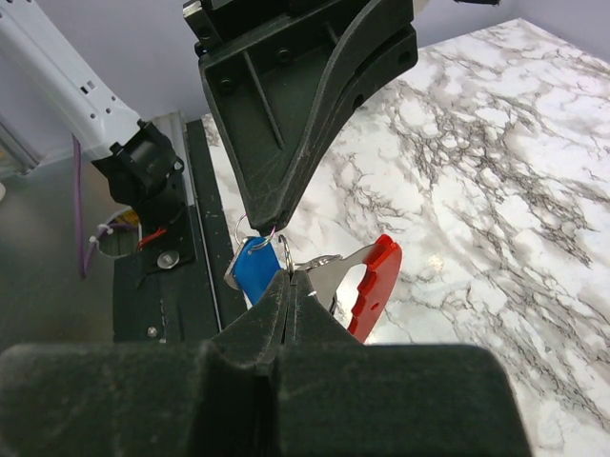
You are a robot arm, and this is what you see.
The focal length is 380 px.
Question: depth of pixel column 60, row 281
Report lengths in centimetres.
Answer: 51.1 cm

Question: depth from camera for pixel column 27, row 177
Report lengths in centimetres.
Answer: 68.5 cm

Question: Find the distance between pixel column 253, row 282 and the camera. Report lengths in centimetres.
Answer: 16.2 cm

